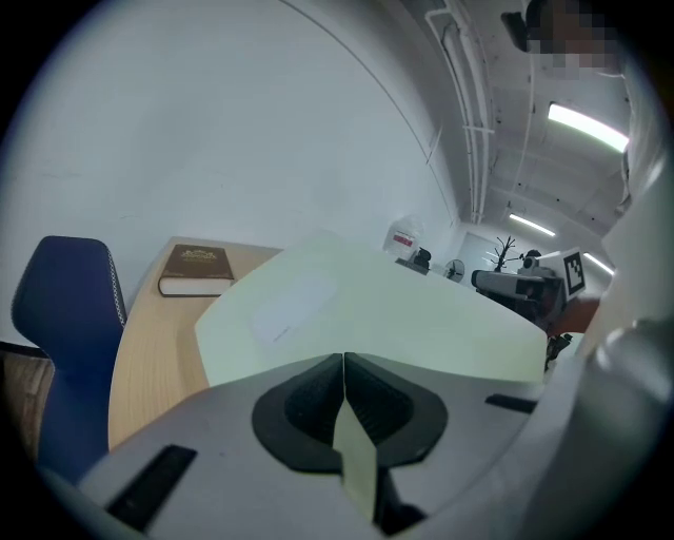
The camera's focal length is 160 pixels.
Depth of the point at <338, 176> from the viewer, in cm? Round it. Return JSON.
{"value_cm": 94}

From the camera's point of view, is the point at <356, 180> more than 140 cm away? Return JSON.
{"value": false}

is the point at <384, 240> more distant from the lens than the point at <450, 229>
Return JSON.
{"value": false}

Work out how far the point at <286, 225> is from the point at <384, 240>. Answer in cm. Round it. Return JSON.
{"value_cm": 109}

